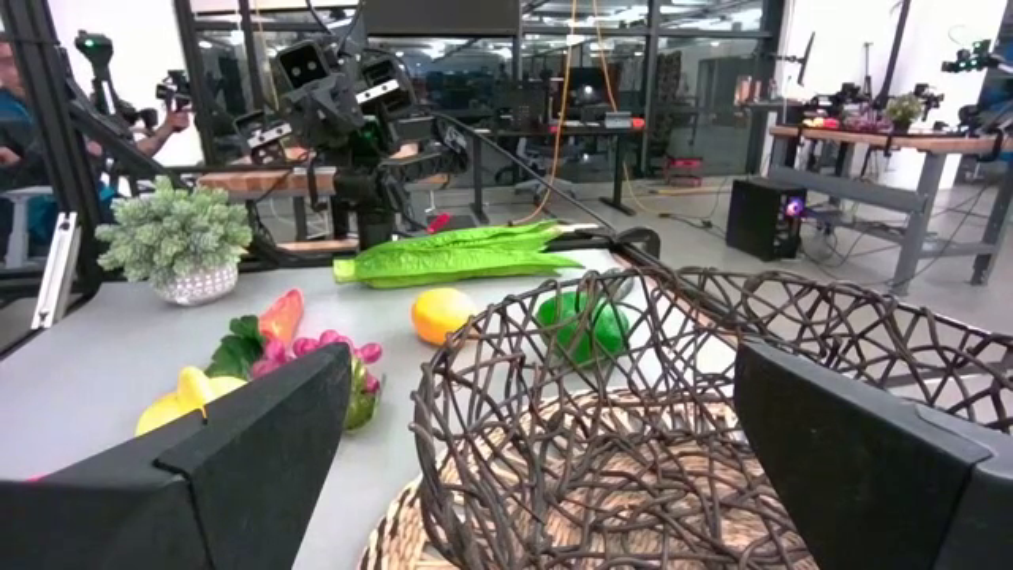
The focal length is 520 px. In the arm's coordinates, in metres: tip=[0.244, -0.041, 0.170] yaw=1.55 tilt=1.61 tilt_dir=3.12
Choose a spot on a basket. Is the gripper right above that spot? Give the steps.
Basket: at (592, 472)
Where the gripper would land: below the image
Offset right in the image ≈ 0.049 m
Offset up in the image ≈ 0.182 m
Image right, in the arm's axes = (cos(yaw), sin(yaw)) = (cos(1.55), sin(1.55)) = (0.021, 1.000)
Image up, in the arm's axes = (-sin(yaw), cos(yaw)) = (-1.000, 0.021)
Move = offset right × image right + offset up × image up = 0.049 × (0.021, 1.000) + 0.182 × (-1.000, 0.021) = (-0.181, 0.053) m
New position = tip + move = (0.244, -0.041) + (-0.181, 0.053) = (0.063, 0.012) m
Length of the move = √((-0.181)² + 0.053²) = 0.189 m
Lined up (within 0.02 m)? 0.189 ≥ 0.02, so no
